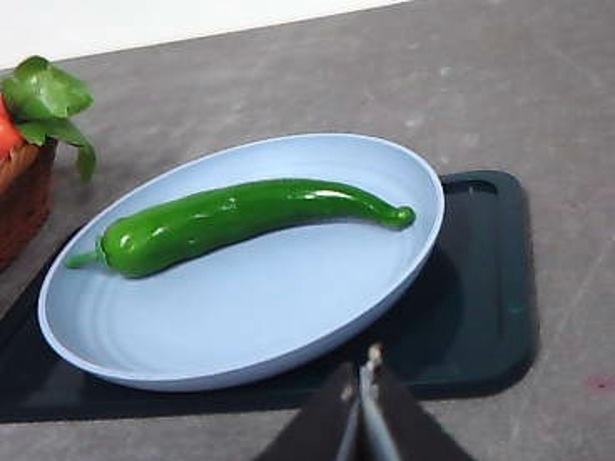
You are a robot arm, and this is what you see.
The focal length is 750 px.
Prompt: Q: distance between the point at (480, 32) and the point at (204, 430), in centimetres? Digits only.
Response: 42.8

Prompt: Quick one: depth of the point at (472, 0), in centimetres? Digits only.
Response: 68.3

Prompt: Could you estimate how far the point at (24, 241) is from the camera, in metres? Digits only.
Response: 0.478

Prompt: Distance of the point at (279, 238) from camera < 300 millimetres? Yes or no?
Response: No

